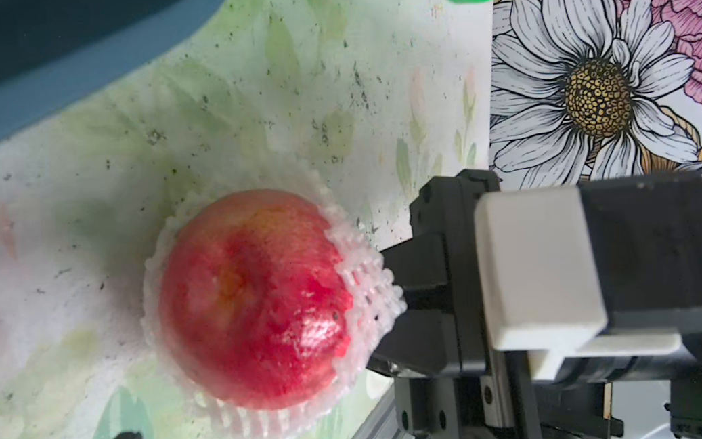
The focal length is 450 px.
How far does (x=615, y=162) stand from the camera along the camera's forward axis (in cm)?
67.1

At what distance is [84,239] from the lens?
0.413ft

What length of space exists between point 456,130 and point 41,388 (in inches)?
17.17

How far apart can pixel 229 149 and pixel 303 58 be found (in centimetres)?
7.0

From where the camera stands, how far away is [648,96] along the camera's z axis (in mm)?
641

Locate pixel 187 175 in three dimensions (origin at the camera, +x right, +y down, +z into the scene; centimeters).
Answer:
(-6.0, -1.5, 16.0)

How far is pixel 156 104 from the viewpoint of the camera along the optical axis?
5.68 inches

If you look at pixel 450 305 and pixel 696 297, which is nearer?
pixel 696 297

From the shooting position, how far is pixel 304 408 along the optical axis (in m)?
0.133

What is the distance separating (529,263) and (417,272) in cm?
8.0

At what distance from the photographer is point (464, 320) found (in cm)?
17.4

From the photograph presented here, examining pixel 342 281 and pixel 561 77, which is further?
pixel 561 77

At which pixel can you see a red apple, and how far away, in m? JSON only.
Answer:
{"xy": [256, 301], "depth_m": 0.121}

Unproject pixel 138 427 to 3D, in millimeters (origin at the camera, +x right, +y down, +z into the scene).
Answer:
(-72, 65, 148)

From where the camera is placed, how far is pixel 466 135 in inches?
20.93

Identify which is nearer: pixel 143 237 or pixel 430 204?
pixel 143 237

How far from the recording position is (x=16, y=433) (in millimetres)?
113

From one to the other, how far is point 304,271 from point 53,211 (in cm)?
7.0
